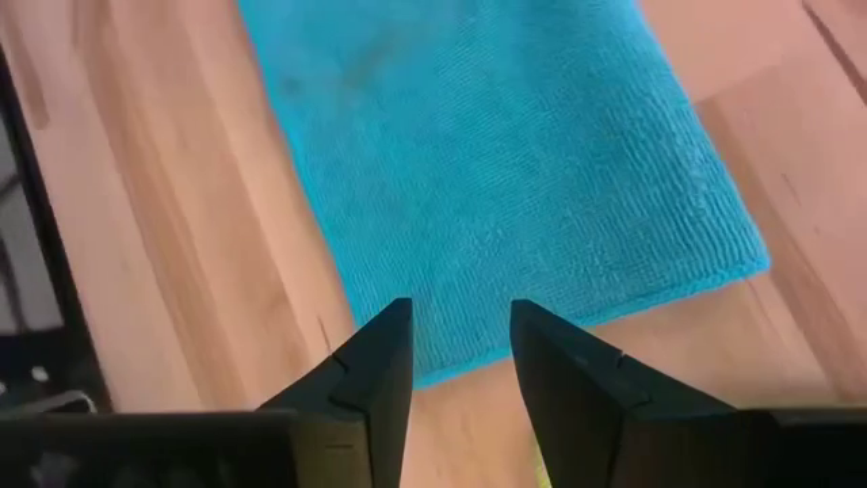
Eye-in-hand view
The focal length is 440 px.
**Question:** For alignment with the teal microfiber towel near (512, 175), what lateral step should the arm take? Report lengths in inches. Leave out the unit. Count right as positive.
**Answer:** 0.8

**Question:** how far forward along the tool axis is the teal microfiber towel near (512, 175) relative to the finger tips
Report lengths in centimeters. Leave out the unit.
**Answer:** 6.6

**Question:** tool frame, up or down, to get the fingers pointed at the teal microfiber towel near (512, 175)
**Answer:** up

